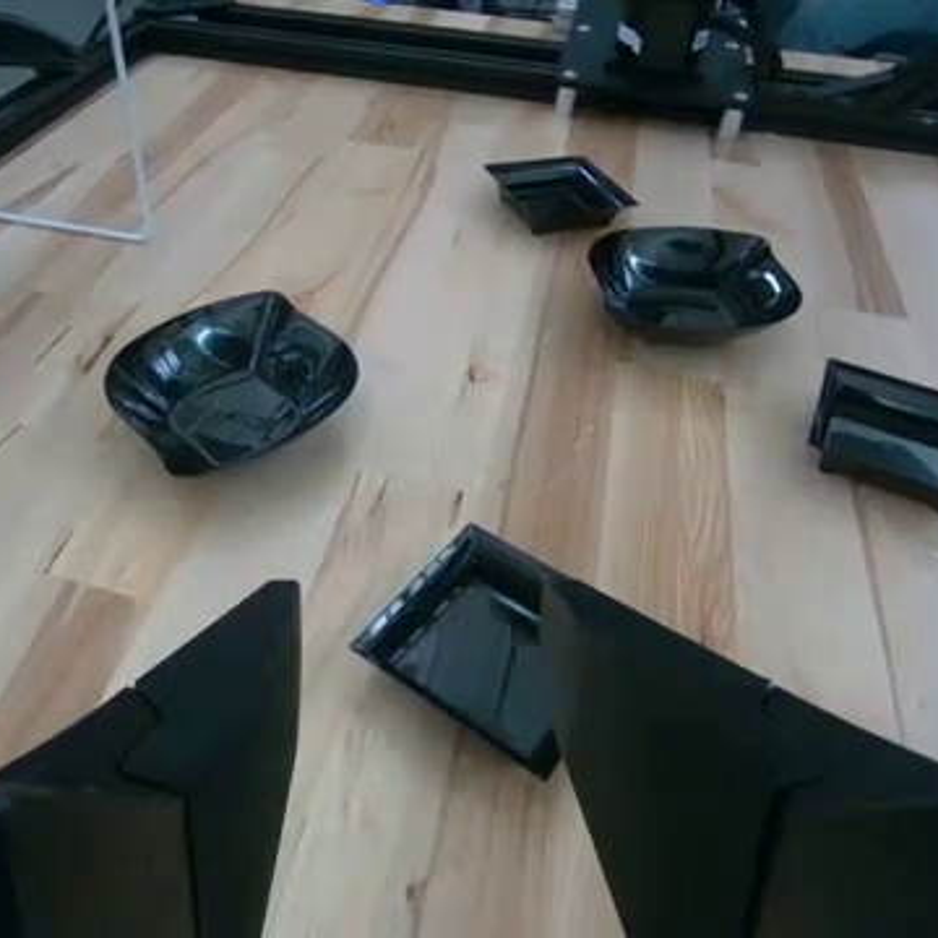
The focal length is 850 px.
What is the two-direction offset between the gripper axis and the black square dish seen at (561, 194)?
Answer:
Right: 102 millimetres / up: 44 millimetres
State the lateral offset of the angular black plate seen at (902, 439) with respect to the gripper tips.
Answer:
Right: 199 millimetres
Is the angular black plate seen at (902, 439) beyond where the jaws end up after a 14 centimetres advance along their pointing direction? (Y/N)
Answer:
Y
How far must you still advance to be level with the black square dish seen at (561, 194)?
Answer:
380 millimetres
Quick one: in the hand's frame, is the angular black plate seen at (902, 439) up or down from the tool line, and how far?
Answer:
Down: 40 millimetres
